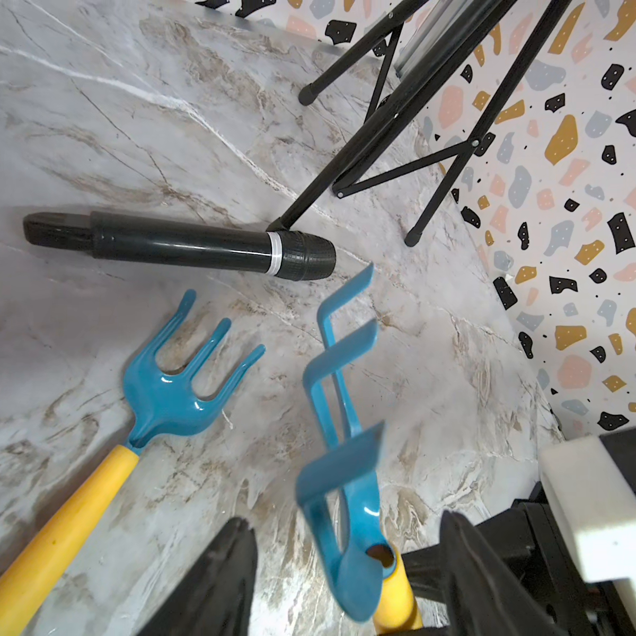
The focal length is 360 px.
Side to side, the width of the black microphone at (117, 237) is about 32 mm.
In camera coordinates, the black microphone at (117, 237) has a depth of 255 mm.
